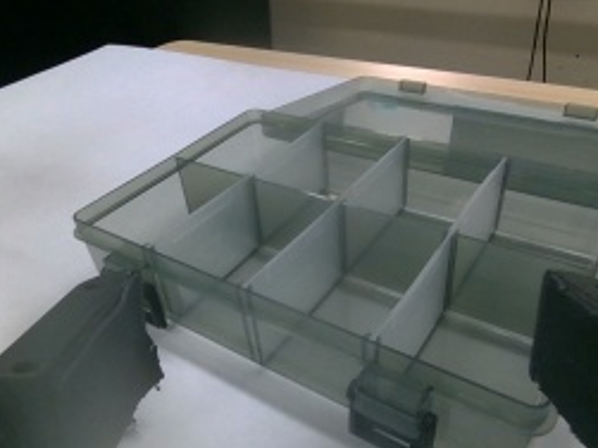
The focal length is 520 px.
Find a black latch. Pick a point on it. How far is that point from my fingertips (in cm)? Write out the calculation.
Where the fingertips would meet: pixel (333, 293), depth ≈ 11.2 cm
Black latch: pixel (391, 420), depth ≈ 15.1 cm
Forward = object depth - fingertip depth = 15.1 - 11.2 = 3.9 cm
Right of the fingertips ≈ 2.0 cm
Down from the fingertips ≈ 3.9 cm
Distance = √(forward² + right² + down²) = √(3.9² + 2.0² + 3.9²) = 5.9 cm
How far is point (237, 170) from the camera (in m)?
0.304
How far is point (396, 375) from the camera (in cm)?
14.6
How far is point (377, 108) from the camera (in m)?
0.371
